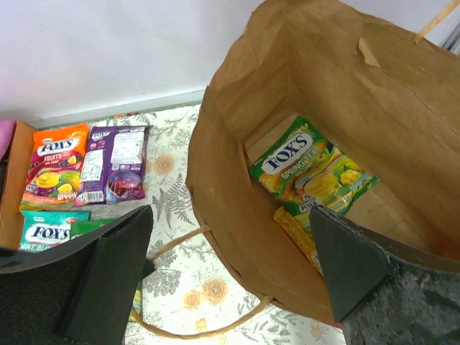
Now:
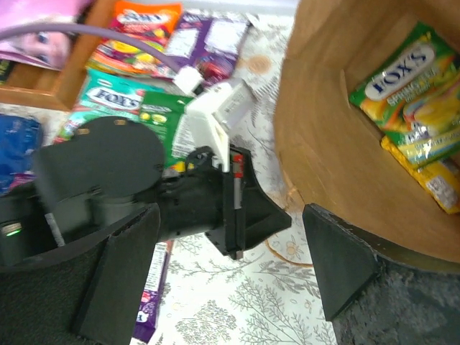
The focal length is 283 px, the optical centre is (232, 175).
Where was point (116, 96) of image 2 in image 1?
[51, 230]
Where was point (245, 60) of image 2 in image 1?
[152, 163]
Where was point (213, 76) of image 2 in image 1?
[123, 192]
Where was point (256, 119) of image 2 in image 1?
[171, 220]
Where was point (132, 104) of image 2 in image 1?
[65, 235]
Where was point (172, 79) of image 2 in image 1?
[92, 203]
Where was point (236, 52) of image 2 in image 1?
[139, 161]
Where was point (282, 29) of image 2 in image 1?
[178, 121]
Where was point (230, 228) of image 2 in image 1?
out of view
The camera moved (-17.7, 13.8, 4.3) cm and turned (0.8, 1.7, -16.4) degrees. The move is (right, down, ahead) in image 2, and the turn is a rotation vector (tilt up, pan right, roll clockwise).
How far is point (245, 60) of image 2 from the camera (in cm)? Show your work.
In image 1: (152, 163)
Lens distortion: small
Without the rotation = (152, 163) rotated by (-0.8, -1.7, 16.4) degrees = (149, 143)
Disparity in x = 149 - 245 = -96 px
Pixels from centre = 149 - 232 = -83 px
Depth = (focal length * move right - pixels from centre * move ahead) / disparity = (283 * (-17.7) - (-83) * 4.3) / (-96) = (-5009.1 - (-356.9)) / (-96) = -4652.2 / (-96) = 48.5 cm
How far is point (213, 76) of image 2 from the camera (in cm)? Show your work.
In image 1: (123, 192)
Lens distortion: small
Without the rotation = (123, 192) rotated by (-0.8, -1.7, 16.4) degrees = (112, 163)
Disparity in x = 112 - 213 = -101 px
Pixels from centre = 112 - 232 = -120 px
Depth = (focal length * move right - pixels from centre * move ahead) / disparity = (283 * (-17.7) - (-120) * 4.3) / (-101) = (-5009.1 - (-516)) / (-101) = -4493.1 / (-101) = 44.5 cm
